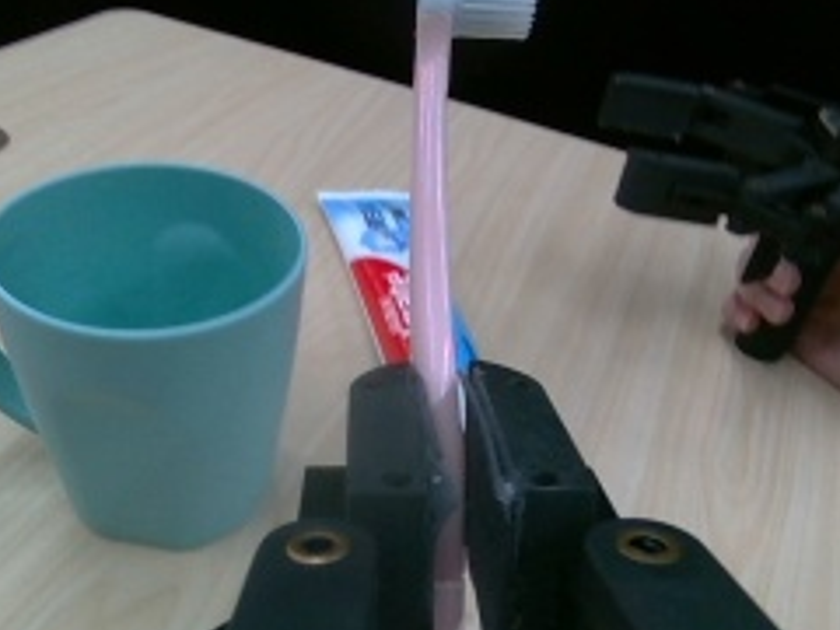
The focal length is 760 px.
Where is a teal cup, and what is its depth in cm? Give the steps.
Pixel: (138, 260)
Edge pixels: (77, 513), (117, 165)
Apparent span = sqrt((117 - 77)**2 + (513 - 165)**2) = 350 px
Actual span ~ 11.0 cm
Distance from the camera = focal length * actual span / apparent span = 760 * 11.0 / 350 = 23.9 cm
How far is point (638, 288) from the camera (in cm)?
40.5
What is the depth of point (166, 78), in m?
0.532
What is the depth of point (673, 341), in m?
0.375
